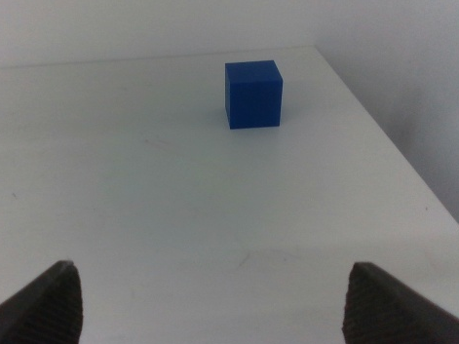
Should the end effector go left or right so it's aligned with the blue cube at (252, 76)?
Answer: right
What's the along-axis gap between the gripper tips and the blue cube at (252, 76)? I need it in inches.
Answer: about 13.3 inches
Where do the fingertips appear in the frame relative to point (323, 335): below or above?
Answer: above
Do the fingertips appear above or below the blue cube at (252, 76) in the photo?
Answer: below
